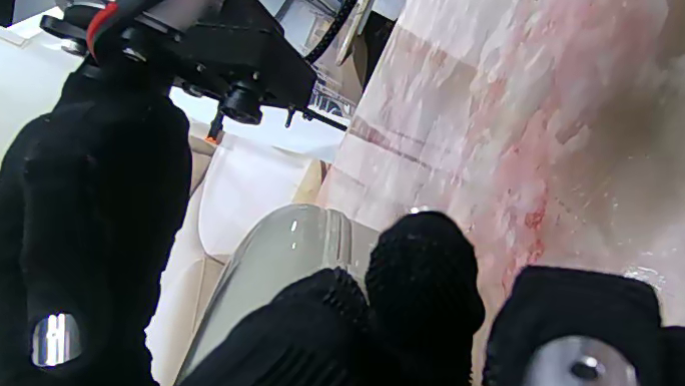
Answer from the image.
Q1. Distance, the surface at (579,73) to the surface at (543,96)?
[A] 1.9 inches [B] 1.0 inches [C] 0.6 inches [D] 3.3 inches
A1. B

Q2. Give an estimate of the distance between the surface at (147,103) and the surface at (633,26).
[A] 7.6 inches [B] 22.1 inches [C] 12.9 inches
A2. A

Q3. How far off is the surface at (633,26) from whoever took this picture?
[A] 5.7 inches [B] 13.4 inches [C] 8.7 inches [D] 20.6 inches
A3. C

Q4. Distance of the surface at (147,103) from the lens?
[A] 8.6 inches [B] 4.1 inches
A4. A

Q5. depth of the surface at (507,201)
[A] 21.3 inches [B] 44.5 inches [C] 10.2 inches
A5. C

Q6. Check: the surface at (579,73) nearer than 20 inches to camera?
[A] No [B] Yes
A6. B

